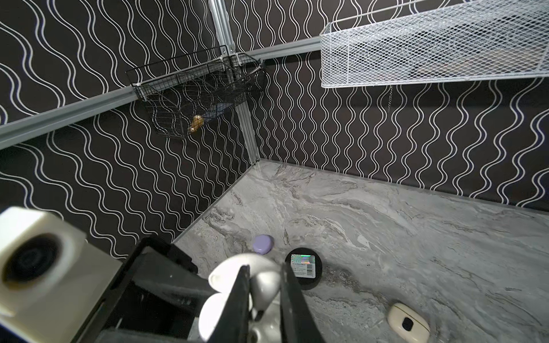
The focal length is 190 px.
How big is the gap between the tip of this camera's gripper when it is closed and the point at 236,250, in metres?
0.46

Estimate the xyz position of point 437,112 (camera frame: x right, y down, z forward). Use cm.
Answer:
(43.9, -13.3, 49.0)

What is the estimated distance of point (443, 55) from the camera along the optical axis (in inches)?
13.16

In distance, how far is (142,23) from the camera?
478 millimetres

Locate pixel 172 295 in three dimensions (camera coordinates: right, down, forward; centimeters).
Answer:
(-6.0, 7.6, 12.2)

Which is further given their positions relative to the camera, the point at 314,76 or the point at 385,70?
the point at 314,76

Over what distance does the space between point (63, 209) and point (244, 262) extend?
0.52 metres

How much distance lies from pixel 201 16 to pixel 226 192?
554mm

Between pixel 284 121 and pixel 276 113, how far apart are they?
0.04 metres

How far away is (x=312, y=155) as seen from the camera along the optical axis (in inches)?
29.83

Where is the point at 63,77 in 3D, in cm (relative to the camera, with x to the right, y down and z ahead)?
(-40.1, -16.7, 37.8)

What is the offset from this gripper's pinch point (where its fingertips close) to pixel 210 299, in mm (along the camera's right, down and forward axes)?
(-31, 17, 10)

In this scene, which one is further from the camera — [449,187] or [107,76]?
[449,187]

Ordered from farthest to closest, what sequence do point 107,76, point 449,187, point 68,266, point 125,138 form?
point 449,187, point 125,138, point 107,76, point 68,266

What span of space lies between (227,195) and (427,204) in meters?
0.61

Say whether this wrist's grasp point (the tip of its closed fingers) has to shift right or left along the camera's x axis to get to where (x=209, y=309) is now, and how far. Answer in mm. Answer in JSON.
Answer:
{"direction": "left", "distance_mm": 31}

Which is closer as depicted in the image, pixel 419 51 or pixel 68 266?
pixel 68 266

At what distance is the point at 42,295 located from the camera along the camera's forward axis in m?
0.10

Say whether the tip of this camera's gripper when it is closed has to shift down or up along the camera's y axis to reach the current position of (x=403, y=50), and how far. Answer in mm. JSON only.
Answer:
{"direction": "up", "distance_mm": 256}

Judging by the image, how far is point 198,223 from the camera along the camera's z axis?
2.055 ft

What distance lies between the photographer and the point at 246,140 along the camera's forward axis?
0.88m

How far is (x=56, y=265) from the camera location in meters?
0.10

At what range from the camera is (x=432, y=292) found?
0.36 meters

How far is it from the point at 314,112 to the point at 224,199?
1.414 ft

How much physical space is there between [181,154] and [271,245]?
389mm

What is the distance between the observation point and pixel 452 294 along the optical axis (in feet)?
1.16

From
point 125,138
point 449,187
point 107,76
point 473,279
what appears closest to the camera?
point 473,279
